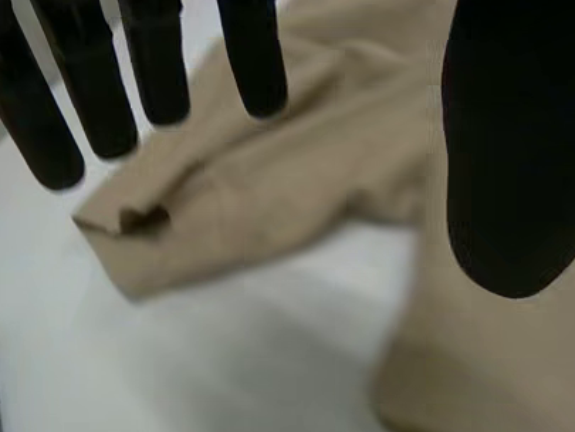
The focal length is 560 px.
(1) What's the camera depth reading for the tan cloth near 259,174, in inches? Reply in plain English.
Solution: Maybe 13 in.
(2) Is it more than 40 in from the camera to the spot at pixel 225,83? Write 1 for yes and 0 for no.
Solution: 0
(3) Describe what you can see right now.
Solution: A tan piece of fabric, possibly a garment with a sleeve, is lying on a pale, whitish surface. Dark gripper fingers reach in from the top and right of the view, and the image is somewhat blurry.
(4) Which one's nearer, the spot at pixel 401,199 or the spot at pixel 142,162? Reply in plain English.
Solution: The nearer one is the spot at pixel 401,199.
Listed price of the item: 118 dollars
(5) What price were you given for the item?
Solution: 118 dollars
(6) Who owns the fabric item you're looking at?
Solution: I can't tell from the photo who owns it.
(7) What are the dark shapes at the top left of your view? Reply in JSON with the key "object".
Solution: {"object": "gripper fingers"}
